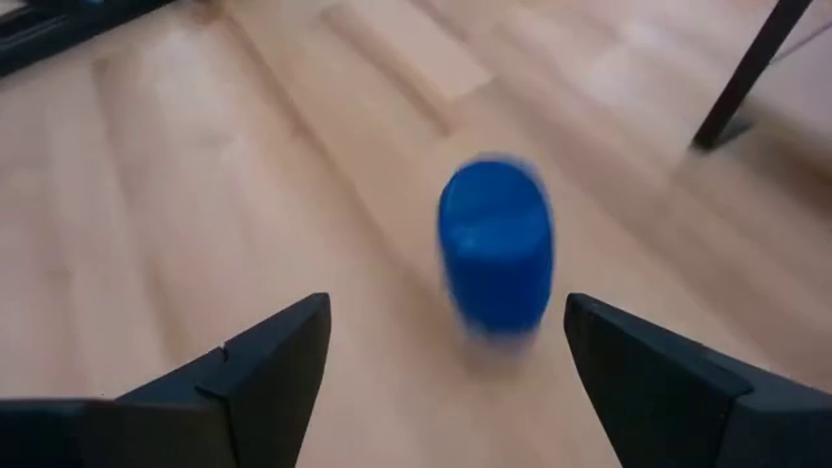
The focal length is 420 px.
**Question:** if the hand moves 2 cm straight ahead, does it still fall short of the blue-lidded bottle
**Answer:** yes

